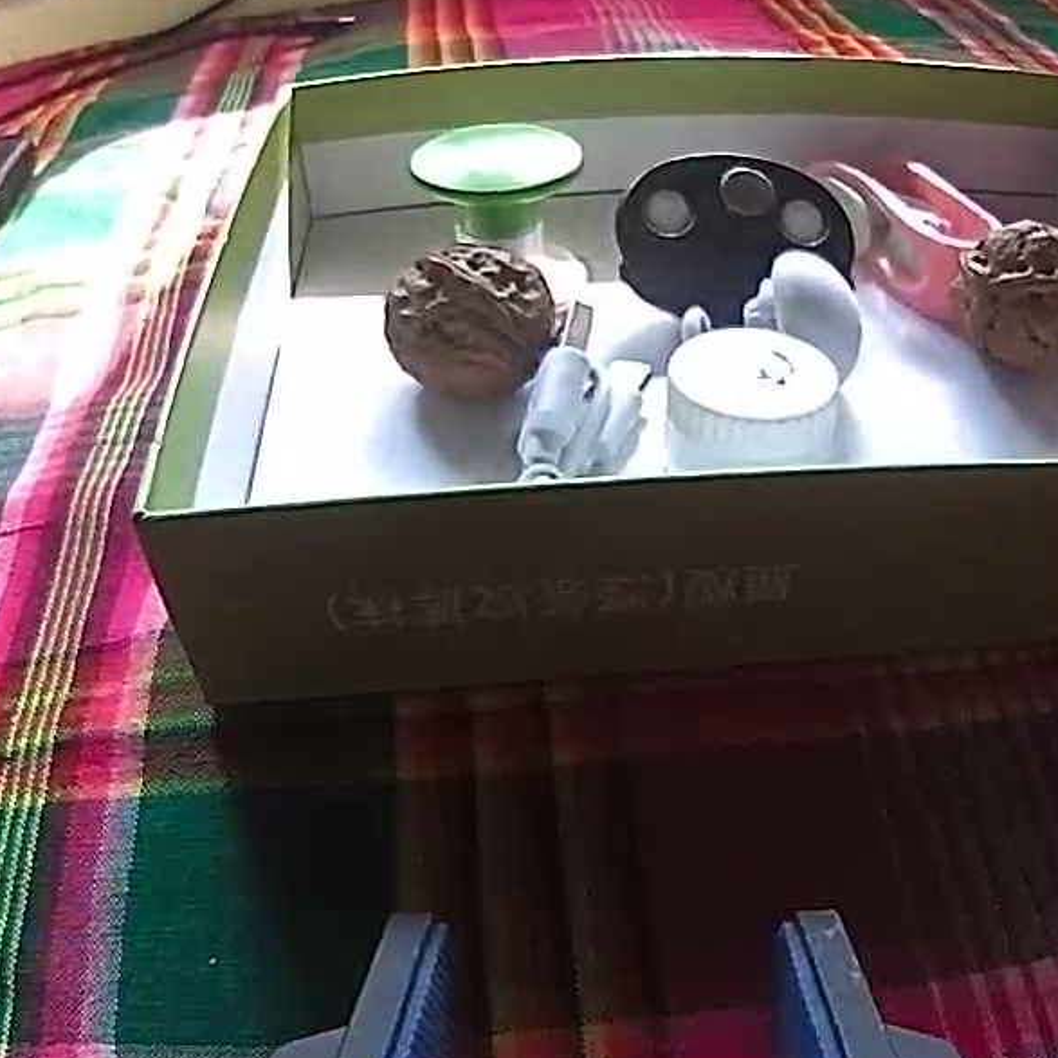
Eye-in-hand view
If this photo were turned upside down, would the white ribbed round cap at (752, 399) show up to the right or left of the brown wrinkled walnut?

Left.

Pick the item nearer the photo's left edge: the white ribbed round cap at (752, 399) or the brown wrinkled walnut?

The brown wrinkled walnut.

